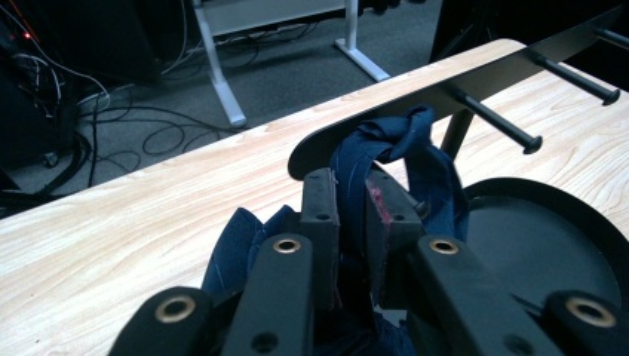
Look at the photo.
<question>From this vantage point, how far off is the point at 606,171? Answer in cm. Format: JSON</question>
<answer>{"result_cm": 35.6}</answer>
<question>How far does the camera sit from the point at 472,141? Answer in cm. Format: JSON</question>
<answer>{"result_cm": 39.3}</answer>
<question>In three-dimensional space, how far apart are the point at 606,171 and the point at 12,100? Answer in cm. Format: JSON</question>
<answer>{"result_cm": 153.5}</answer>
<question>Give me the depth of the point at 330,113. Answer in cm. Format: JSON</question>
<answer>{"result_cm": 43.7}</answer>
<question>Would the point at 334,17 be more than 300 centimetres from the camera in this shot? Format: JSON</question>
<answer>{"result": false}</answer>
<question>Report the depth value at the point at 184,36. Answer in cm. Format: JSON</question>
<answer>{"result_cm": 158.8}</answer>
